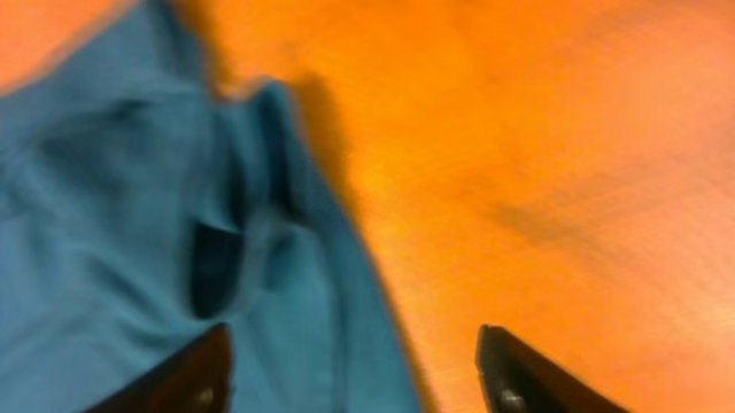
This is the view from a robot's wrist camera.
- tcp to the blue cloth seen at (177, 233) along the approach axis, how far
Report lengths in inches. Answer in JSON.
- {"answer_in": 4.1}
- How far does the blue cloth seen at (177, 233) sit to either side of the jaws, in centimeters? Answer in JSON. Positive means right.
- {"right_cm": -10.2}
